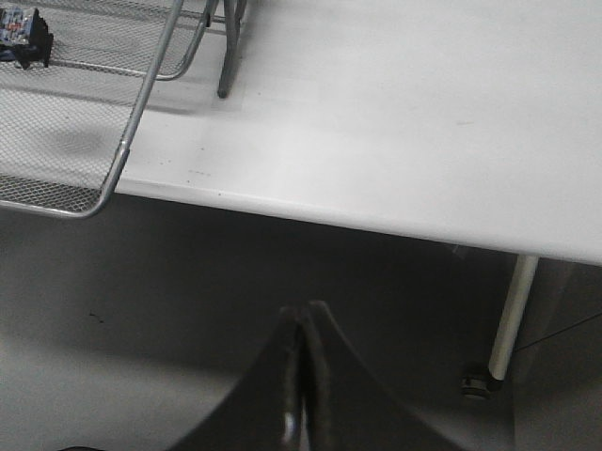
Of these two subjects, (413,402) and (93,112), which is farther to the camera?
(413,402)

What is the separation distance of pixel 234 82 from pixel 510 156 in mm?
283

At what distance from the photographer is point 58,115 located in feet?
1.495

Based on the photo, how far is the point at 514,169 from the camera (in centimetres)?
44.1

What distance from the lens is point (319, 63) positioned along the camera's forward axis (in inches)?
19.53

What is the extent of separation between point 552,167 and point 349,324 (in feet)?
2.406

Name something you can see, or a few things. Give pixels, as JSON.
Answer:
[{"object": "rack", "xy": [113, 160]}]

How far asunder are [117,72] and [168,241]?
2.630 feet

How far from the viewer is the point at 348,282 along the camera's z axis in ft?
3.750

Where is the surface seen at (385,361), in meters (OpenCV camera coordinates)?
(0.199, 0.335, 1.062)

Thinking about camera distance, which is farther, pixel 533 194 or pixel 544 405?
pixel 544 405

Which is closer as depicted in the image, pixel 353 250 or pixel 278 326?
pixel 278 326

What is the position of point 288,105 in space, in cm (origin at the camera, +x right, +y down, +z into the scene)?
(-1.0, -11.0, 46.9)

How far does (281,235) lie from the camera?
46.98 inches

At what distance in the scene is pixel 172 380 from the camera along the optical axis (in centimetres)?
104.3

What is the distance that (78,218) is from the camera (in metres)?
0.302

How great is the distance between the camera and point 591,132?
0.464m

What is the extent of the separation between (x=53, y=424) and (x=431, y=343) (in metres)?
0.848
